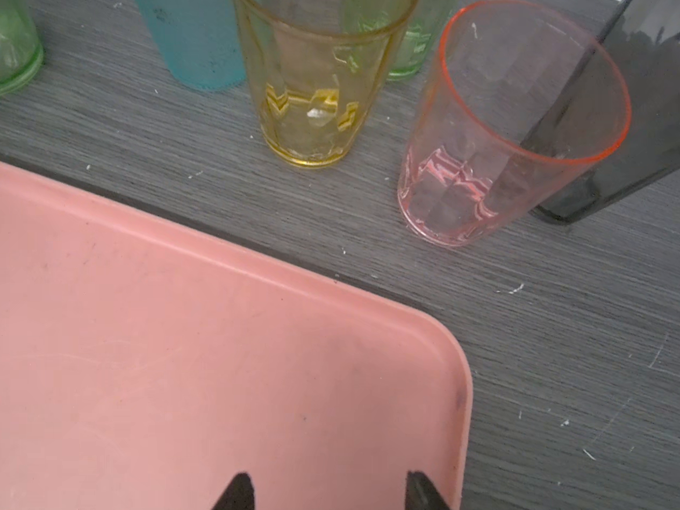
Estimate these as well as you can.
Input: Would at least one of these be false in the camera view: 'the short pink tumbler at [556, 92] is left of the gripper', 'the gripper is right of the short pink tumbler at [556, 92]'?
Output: yes
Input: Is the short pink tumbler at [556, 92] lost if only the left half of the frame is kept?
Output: yes
